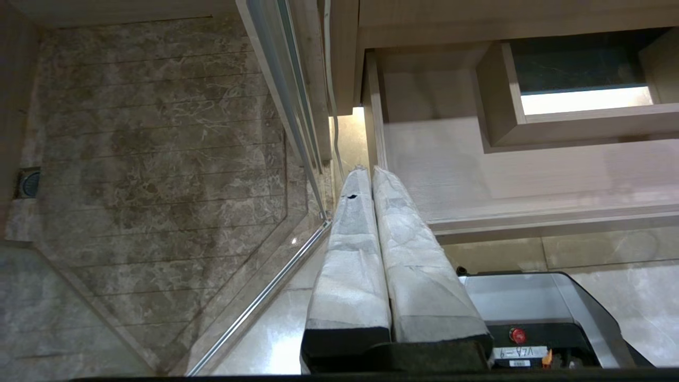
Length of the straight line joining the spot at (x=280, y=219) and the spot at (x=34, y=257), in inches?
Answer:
Estimated: 25.2in.
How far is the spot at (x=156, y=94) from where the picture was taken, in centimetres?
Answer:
Approximately 100.4cm.
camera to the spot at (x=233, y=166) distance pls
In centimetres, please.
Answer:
94.8cm, roughly.
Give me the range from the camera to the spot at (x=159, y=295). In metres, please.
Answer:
It's roughly 0.860m from the lens.
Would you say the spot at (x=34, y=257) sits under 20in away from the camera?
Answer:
No.
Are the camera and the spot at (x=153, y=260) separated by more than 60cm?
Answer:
Yes.
